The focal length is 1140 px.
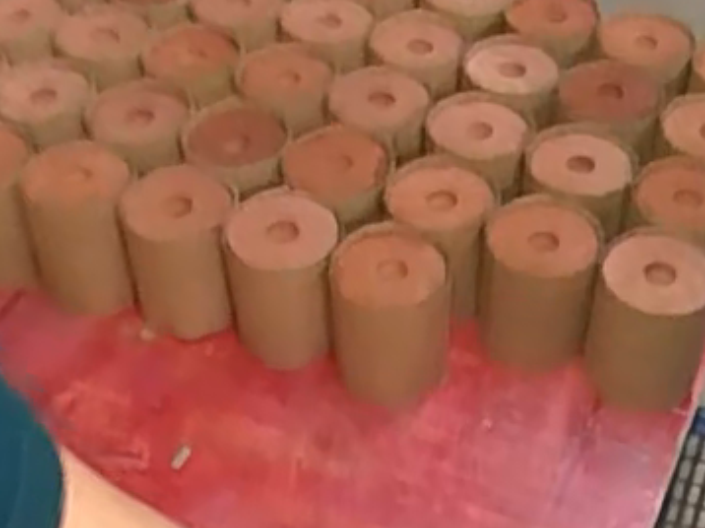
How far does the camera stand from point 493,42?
0.981 meters

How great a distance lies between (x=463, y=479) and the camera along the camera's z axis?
0.797m

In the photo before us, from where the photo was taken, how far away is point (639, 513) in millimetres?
762

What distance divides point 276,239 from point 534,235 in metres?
0.185

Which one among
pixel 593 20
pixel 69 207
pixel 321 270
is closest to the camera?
pixel 321 270

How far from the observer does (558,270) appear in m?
0.793

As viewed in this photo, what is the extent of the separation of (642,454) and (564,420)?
2.46 inches

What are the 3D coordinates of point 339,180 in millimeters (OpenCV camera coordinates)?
(-9, -63, 866)

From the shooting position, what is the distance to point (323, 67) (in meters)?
0.967

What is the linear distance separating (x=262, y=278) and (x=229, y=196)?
0.260 feet

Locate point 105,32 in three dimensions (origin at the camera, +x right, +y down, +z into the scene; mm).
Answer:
(-215, -202, 1025)

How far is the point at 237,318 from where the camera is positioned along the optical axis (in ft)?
2.868

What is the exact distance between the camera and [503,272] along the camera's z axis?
2.615ft

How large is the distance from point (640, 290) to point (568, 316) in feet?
0.191

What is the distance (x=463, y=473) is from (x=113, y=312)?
0.317 meters

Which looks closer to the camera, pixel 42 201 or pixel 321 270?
pixel 321 270

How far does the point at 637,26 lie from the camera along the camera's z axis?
0.995m

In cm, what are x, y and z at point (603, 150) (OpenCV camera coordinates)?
(19.7, -8.9, 89.5)

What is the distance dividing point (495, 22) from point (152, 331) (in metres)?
0.403

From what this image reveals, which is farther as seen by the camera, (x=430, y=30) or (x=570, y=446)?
(x=430, y=30)

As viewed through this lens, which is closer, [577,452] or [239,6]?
[577,452]

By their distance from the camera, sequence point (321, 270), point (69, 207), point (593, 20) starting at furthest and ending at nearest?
point (593, 20) → point (69, 207) → point (321, 270)

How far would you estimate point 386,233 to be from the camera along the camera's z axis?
2.657ft
